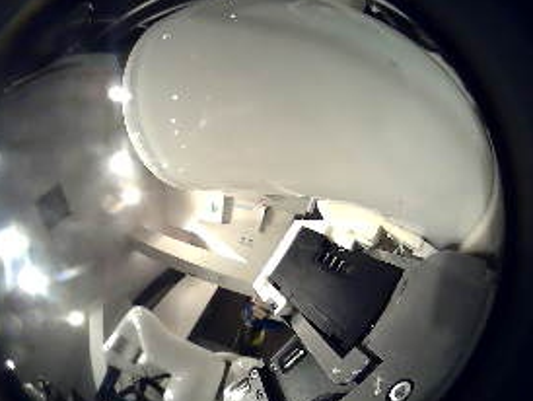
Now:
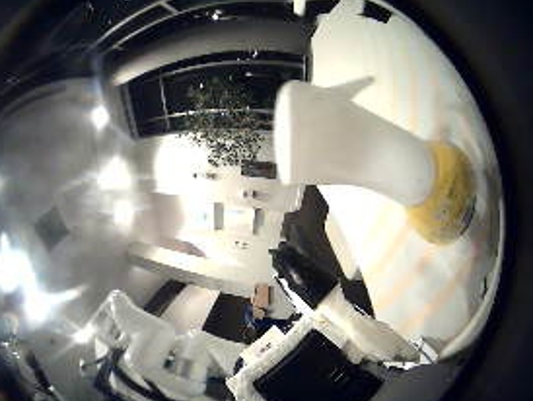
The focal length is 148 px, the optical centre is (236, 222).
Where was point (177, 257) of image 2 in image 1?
[181, 247]
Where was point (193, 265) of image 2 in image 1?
[196, 257]
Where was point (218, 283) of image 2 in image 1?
[220, 278]
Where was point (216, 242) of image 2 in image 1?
[222, 235]
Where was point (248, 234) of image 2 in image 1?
[255, 231]
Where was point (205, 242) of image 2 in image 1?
[210, 234]
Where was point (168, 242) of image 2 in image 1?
[172, 230]
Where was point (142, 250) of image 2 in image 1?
[145, 236]
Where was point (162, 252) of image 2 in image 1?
[165, 240]
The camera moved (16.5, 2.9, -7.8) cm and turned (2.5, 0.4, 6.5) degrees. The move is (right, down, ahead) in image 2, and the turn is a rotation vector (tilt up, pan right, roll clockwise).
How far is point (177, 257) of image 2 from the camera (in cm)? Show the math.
In image 1: (181, 247)
Lens distortion: small
With the camera's turn undone = (181, 247) rotated by (-2.5, -0.4, -6.5) degrees = (183, 260)
Disparity in x = 183 − 177 = 6 px, too small to triangulate
Depth by eye ≈ 317.0 cm
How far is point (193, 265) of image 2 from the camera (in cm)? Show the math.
In image 1: (196, 257)
Lens distortion: small
With the camera's turn undone = (196, 257) rotated by (-2.5, -0.4, -6.5) degrees = (199, 268)
Disparity in x = 199 − 193 = 6 px, too small to triangulate
Depth by eye ≈ 302.0 cm
